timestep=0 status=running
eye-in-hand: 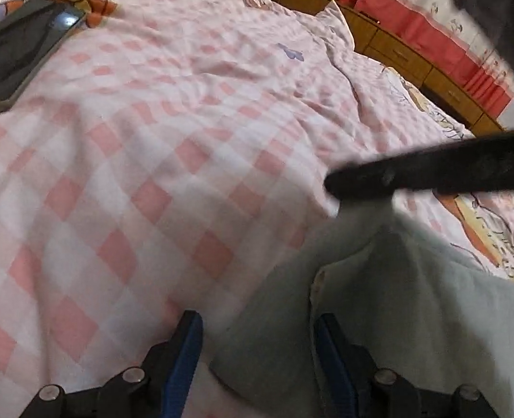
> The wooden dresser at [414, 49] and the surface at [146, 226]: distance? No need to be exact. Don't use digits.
Two hundred forty-five centimetres.
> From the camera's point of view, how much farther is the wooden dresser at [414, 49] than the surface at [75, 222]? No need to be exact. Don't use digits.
One hundred seventy centimetres.
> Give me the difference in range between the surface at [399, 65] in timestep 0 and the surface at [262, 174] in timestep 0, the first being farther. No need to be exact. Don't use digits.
One hundred seventy-four centimetres.
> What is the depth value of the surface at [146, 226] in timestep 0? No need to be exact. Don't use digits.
Eleven centimetres.
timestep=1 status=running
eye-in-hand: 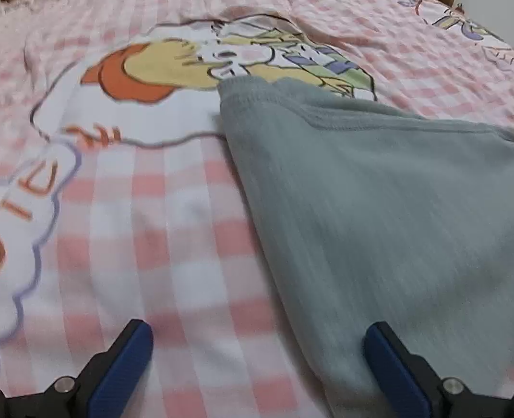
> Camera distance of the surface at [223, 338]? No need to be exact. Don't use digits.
Eleven centimetres.
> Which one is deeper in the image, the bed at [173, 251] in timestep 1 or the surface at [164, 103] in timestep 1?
The surface at [164, 103] in timestep 1.
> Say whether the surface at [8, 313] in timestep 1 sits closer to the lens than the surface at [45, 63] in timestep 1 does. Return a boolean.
True
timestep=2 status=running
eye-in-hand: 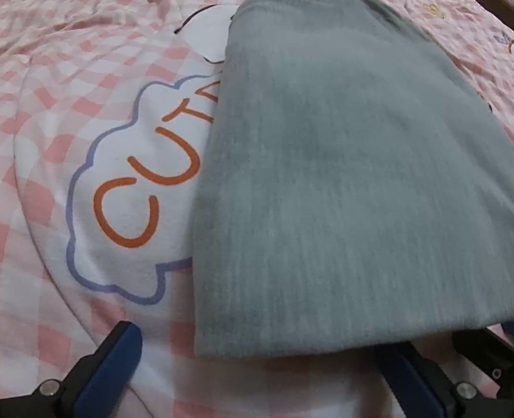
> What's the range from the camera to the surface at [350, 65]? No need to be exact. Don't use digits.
Twelve centimetres.
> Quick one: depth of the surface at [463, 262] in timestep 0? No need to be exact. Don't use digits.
Seventeen centimetres.
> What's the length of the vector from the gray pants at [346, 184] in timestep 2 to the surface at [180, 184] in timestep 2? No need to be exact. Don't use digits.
Six centimetres.
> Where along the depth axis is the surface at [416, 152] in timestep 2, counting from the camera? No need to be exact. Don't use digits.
Ten centimetres.
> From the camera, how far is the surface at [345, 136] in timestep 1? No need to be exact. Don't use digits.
Sixteen centimetres.
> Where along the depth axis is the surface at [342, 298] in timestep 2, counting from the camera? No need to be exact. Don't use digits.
Seven centimetres.
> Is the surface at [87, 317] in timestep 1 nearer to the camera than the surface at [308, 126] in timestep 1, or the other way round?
The surface at [87, 317] in timestep 1.
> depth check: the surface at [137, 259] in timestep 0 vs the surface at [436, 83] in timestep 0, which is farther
The surface at [436, 83] in timestep 0.
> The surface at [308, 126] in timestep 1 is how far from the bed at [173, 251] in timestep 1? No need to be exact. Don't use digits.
Ten centimetres.
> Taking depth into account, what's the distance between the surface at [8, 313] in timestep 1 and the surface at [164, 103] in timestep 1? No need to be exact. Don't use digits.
Fifteen centimetres.
